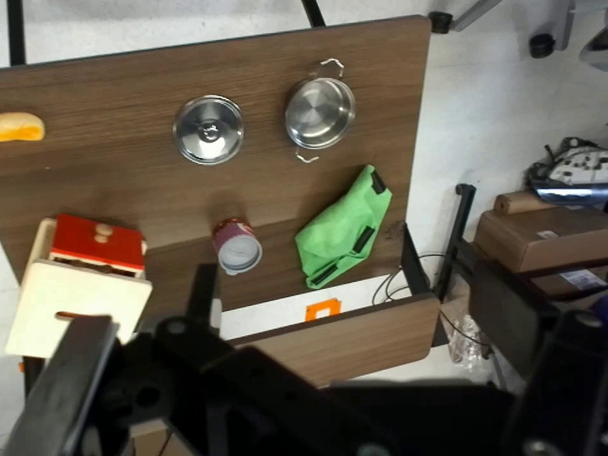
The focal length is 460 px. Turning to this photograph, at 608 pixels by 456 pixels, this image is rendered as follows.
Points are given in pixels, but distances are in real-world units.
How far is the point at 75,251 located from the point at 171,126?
0.21m

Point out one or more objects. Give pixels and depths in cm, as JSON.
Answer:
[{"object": "green cloth", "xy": [345, 228], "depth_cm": 77.1}, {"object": "lid", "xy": [208, 130], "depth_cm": 62.9}, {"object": "table", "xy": [136, 183], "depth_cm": 64.4}, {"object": "metal pot", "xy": [320, 114], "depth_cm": 66.8}, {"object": "can", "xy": [239, 246], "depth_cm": 70.2}, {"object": "wooden box", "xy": [79, 301], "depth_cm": 59.0}]

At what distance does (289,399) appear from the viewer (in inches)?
3.39

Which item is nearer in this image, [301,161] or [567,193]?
[301,161]

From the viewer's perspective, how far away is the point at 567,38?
1641 mm

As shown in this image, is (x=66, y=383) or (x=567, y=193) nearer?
(x=66, y=383)

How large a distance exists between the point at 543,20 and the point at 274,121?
1.40 meters

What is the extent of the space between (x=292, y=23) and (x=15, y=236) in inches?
39.14

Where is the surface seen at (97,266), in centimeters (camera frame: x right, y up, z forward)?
(-27.3, -5.2, 59.7)

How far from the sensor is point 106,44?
1.20 m

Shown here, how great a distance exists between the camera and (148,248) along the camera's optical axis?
2.326 feet

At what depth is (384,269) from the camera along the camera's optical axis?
90.2cm

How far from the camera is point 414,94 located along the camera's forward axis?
714 mm

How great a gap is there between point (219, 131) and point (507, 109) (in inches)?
57.35

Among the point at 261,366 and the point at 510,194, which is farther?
the point at 510,194

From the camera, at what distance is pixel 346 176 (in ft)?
2.46

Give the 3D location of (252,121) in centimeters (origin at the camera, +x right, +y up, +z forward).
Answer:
(-7.3, 15.1, 65.2)

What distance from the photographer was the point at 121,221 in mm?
670
